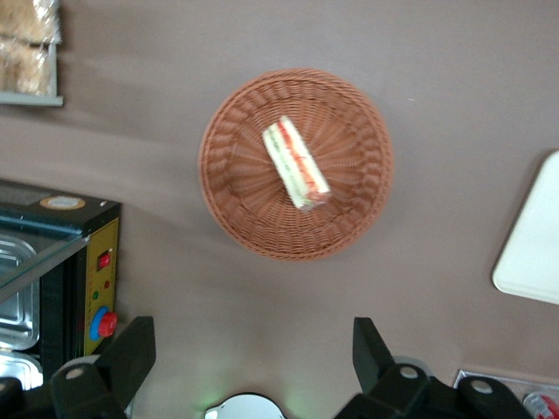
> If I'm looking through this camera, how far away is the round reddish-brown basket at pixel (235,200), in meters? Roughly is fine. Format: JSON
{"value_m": 0.57}
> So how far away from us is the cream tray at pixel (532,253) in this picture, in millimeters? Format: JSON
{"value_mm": 596}
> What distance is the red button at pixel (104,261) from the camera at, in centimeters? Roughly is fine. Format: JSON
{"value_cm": 56}
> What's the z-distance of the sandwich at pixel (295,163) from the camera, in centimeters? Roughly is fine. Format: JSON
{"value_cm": 47}
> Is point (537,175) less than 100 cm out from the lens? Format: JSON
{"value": true}
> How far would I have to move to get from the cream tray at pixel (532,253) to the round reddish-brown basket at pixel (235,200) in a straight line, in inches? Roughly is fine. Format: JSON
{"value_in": 21}
